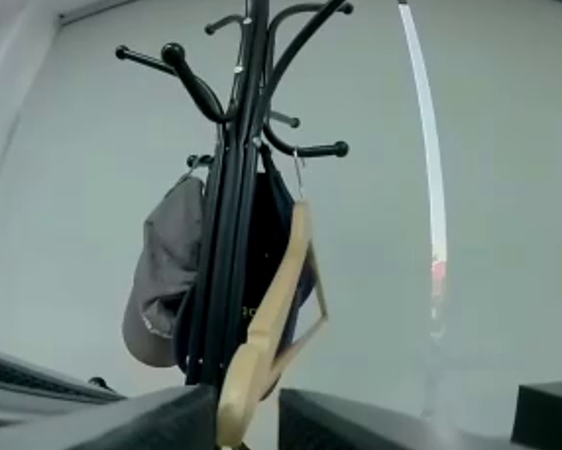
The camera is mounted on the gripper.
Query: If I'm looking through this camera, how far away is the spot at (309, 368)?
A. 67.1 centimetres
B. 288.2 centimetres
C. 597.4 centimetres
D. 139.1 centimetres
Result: A. 67.1 centimetres
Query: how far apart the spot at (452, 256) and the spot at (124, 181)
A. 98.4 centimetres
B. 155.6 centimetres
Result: A. 98.4 centimetres
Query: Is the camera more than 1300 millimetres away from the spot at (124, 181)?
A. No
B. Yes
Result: A. No
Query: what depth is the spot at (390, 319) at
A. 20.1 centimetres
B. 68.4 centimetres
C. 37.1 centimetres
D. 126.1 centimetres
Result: B. 68.4 centimetres
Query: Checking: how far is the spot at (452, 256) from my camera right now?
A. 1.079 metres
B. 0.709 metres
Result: B. 0.709 metres
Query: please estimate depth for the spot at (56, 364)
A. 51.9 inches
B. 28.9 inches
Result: B. 28.9 inches
